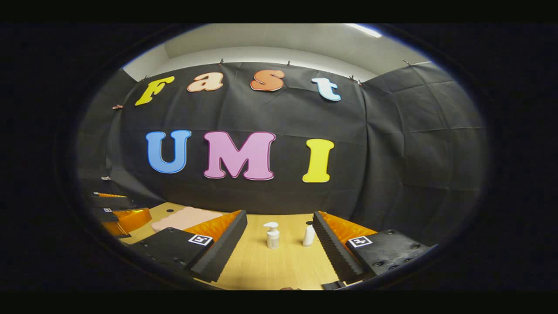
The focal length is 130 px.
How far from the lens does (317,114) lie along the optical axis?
0.644m

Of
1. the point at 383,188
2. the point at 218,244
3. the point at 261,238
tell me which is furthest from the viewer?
the point at 383,188

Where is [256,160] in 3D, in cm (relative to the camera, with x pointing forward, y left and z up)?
(61.1, 10.6, 3.6)

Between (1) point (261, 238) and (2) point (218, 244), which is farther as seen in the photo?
(1) point (261, 238)

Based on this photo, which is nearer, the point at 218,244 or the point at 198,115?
the point at 218,244

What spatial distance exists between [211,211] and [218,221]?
2.276 feet

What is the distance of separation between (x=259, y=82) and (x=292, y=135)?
16.09 inches

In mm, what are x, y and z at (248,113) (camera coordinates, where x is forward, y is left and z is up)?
(592, 152, 306)

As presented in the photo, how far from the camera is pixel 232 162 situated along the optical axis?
59.8 centimetres

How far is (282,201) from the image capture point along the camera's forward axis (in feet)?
2.276

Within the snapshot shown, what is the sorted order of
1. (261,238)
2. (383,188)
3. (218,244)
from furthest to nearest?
(383,188)
(261,238)
(218,244)

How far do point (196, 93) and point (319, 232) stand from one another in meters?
0.899

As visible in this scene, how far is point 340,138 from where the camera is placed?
2.227ft

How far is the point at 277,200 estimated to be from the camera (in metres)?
0.689

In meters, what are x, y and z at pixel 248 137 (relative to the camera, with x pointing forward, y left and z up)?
(0.596, 0.146, 0.159)

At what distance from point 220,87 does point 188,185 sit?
0.656m

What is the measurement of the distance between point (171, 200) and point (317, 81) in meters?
1.314

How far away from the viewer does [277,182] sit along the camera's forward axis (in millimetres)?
666

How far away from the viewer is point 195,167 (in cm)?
58.4

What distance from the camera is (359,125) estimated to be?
69.1 cm

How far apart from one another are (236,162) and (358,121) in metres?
0.786

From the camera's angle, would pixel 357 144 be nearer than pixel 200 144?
No

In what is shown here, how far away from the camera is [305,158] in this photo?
663 mm
